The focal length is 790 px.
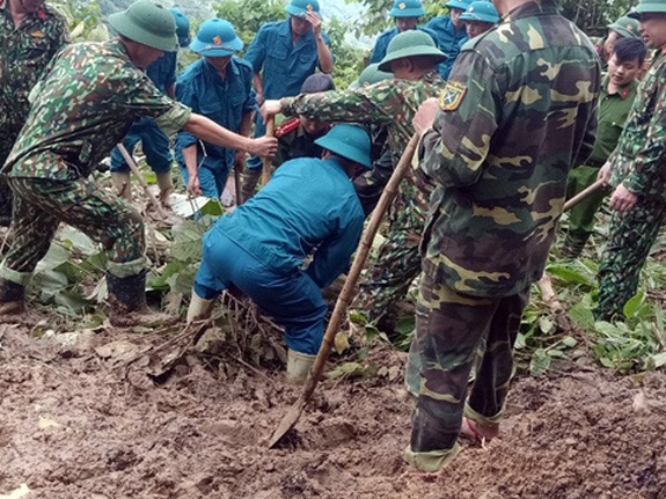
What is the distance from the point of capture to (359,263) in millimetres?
3111

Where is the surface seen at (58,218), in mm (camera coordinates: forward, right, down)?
(4154, -1433, -164)

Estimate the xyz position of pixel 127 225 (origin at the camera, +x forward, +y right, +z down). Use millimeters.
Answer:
(4207, -1086, -130)

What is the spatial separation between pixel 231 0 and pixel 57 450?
1051 centimetres

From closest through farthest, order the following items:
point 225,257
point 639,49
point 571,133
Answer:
1. point 571,133
2. point 225,257
3. point 639,49

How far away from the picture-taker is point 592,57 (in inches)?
99.2

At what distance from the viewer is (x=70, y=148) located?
400 centimetres

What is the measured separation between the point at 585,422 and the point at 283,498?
1.20 meters

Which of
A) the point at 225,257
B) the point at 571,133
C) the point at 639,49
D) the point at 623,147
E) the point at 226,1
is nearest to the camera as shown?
the point at 571,133

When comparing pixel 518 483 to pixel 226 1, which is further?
pixel 226 1

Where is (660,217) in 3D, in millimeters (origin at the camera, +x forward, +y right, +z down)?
(4432, 1871, -185)

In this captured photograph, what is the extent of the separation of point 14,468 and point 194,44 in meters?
4.16

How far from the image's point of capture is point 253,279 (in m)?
3.58

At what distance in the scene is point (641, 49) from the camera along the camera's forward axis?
538 cm

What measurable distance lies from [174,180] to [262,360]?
3887 mm

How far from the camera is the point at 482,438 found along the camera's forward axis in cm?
314

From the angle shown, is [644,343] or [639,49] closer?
[644,343]

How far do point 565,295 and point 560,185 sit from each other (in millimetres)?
2476

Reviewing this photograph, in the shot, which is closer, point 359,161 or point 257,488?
point 257,488

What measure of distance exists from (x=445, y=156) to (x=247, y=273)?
4.73 ft

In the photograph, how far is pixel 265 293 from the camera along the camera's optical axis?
11.9 feet

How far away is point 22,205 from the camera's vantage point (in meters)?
4.26

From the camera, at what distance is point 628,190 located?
4.23 metres
